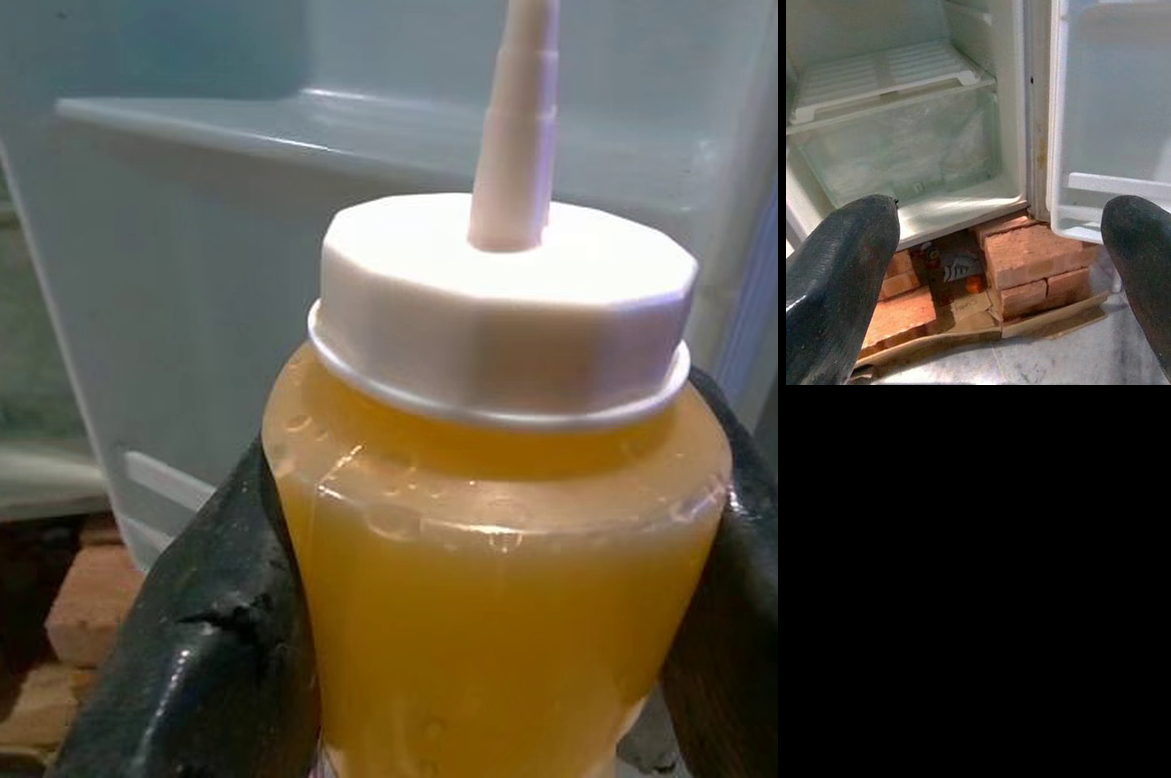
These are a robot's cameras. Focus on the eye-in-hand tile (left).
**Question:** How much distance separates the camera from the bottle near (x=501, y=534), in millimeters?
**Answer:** 54

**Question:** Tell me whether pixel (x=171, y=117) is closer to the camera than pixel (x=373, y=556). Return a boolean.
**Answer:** False

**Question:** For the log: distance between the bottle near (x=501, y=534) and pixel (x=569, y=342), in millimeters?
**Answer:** 17

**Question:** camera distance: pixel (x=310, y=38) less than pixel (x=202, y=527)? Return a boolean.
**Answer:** False

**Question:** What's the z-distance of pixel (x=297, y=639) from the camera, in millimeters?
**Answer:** 63

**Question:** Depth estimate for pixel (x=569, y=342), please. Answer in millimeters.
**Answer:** 54

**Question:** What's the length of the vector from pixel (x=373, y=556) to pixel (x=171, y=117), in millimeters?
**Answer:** 281

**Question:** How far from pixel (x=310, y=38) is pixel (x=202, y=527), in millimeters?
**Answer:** 293

